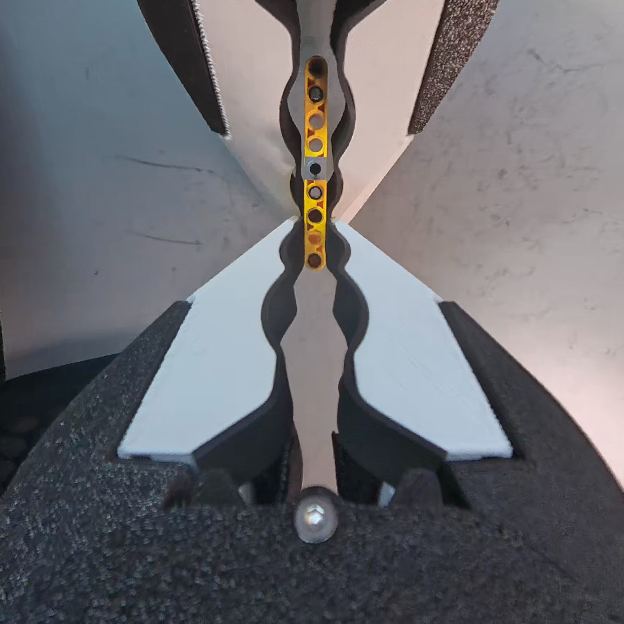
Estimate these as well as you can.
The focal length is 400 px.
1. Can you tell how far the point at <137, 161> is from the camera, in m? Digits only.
0.189
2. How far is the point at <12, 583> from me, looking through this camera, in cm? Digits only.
5.5
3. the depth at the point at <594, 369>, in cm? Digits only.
22.9
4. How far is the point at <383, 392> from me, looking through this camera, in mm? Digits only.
75
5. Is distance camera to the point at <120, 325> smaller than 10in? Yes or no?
yes
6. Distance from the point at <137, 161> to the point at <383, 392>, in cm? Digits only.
17.6
